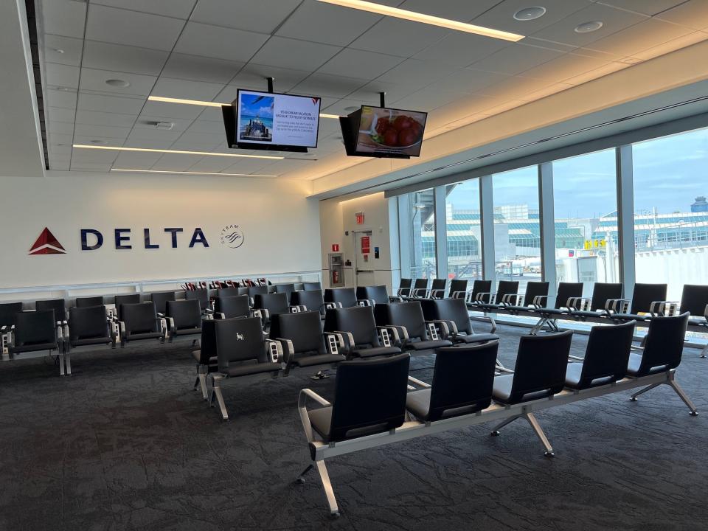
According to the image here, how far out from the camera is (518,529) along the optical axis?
2.56 metres

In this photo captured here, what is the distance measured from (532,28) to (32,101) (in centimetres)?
493

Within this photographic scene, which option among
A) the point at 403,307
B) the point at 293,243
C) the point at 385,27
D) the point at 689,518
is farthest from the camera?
the point at 293,243

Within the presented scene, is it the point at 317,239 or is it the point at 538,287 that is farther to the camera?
the point at 317,239

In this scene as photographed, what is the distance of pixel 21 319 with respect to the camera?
21.2 feet

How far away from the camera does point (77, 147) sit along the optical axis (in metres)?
8.57

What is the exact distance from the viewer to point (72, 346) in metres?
6.50

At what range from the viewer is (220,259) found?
40.0 ft

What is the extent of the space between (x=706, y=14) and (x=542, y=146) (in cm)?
363

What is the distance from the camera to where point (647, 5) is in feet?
14.7

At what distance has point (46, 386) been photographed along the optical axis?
5.97 meters

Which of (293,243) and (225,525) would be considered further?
(293,243)

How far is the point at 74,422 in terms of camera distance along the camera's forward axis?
4.58 meters

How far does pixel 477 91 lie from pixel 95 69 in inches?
176

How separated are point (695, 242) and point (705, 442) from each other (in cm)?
476

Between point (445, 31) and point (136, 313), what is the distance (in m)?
5.18

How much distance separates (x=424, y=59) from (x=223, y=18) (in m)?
2.18

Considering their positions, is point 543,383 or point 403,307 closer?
point 543,383

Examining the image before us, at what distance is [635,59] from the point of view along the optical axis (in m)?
5.85

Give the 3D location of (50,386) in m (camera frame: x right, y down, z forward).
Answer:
(-3.47, 1.39, 5.96)

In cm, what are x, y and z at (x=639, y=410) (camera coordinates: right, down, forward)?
(237, 120, 433)

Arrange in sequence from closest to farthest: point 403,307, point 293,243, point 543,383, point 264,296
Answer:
point 543,383 → point 403,307 → point 264,296 → point 293,243

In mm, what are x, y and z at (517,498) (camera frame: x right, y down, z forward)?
(903, 1287, 2889)
